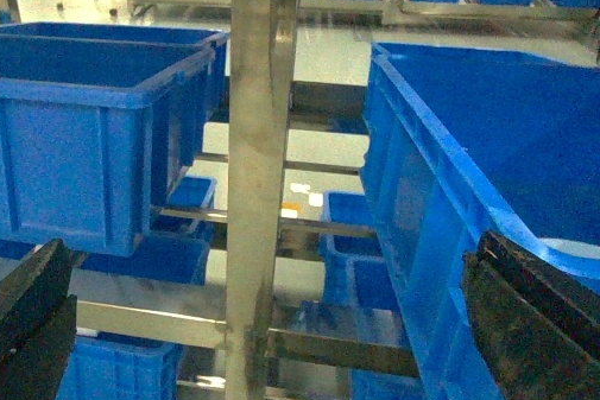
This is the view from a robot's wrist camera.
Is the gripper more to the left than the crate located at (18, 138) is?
No.

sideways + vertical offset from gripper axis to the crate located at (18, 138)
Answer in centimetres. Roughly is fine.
Left 21 cm, then down 15 cm.

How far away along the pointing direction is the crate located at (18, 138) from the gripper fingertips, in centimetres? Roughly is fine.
About 32 cm.

